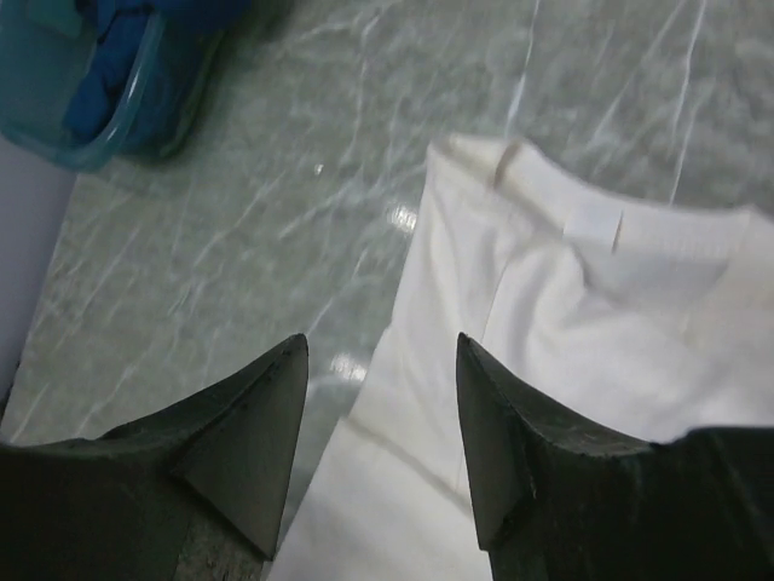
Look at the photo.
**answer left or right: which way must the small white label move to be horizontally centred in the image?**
left

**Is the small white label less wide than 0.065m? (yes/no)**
yes

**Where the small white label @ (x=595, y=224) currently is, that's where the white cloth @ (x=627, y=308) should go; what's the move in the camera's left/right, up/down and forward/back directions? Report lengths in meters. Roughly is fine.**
left 0.01m, then up 0.05m, then forward 0.01m

